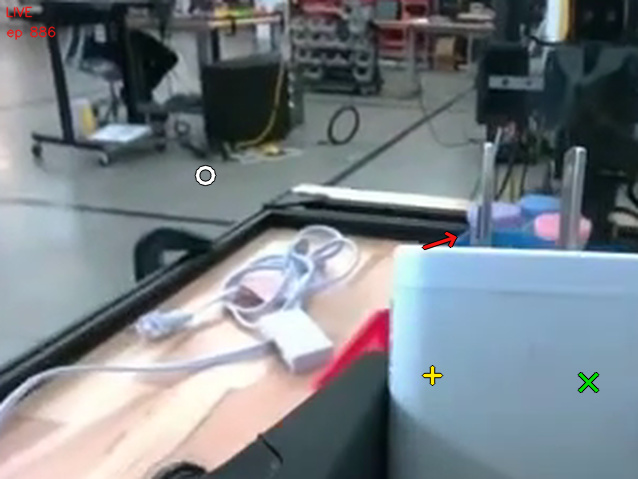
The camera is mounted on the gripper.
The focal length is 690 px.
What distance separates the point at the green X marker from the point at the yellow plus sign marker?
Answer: ~2.0 centimeters.
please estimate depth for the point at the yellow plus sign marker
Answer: ~8.8 centimeters.
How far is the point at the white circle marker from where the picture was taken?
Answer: ~425.2 centimeters.
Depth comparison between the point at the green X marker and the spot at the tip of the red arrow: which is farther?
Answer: The spot at the tip of the red arrow.
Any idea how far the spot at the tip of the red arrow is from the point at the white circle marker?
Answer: ~360.0 centimeters.
